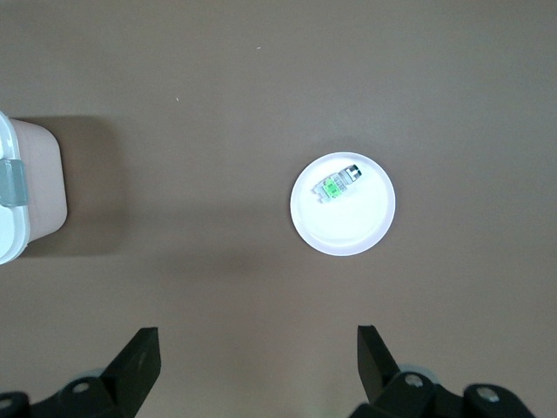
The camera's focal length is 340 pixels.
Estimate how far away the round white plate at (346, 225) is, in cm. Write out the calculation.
Real span ≈ 18.2 cm
Edges: (342, 152), (342, 255)
Span in pixels = 255 − 152 = 103 px
Depth = focal length × real span ÷ span in pixels = 340 × 18.2 ÷ 103 = 60.1 cm
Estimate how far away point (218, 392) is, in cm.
66.8
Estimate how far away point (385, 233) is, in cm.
61.2
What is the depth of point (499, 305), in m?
0.626
